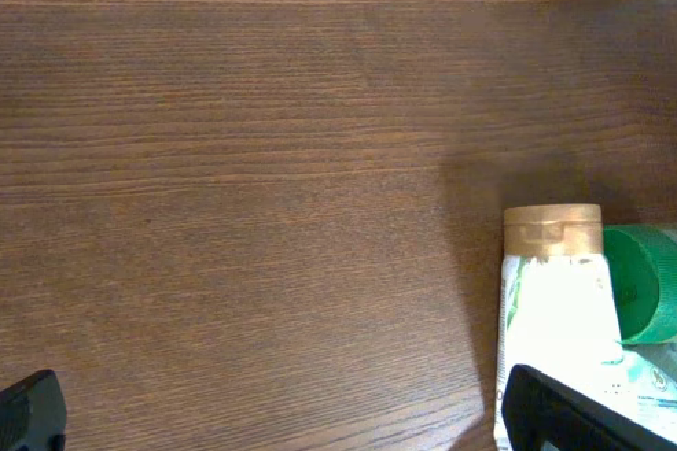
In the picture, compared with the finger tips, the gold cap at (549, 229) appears higher.
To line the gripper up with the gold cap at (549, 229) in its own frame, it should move 0.141 m right and 0.029 m down.
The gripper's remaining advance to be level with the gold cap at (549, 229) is 0.144 m.
